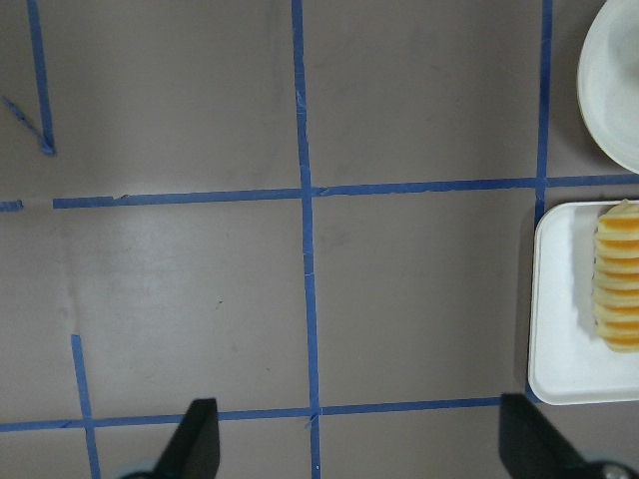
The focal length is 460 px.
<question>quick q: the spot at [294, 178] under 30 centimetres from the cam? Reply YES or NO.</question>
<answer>NO</answer>
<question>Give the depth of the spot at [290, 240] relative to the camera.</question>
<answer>47.1 centimetres</answer>
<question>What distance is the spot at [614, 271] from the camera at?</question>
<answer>45.0 centimetres</answer>
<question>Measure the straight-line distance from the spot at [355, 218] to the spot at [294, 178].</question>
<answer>7.4 centimetres</answer>
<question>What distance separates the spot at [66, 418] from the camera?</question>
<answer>49.8 centimetres</answer>
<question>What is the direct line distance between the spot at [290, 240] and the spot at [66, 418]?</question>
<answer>31.3 centimetres</answer>
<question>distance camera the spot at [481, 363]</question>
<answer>50.3 centimetres</answer>
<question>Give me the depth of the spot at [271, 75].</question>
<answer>44.0 centimetres</answer>
